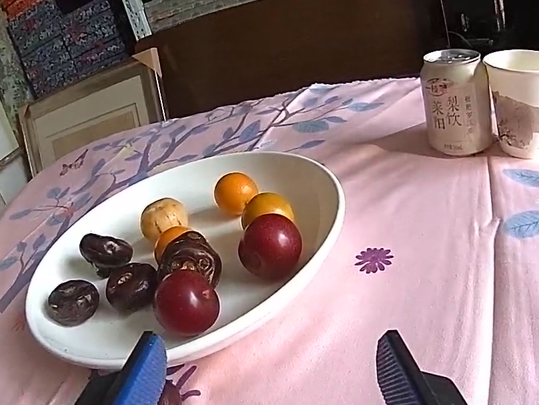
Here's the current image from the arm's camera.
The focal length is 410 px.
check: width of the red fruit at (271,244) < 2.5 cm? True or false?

false

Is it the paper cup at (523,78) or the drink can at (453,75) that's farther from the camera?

Seen from the camera, of the paper cup at (523,78) and the drink can at (453,75) the further one is the drink can.

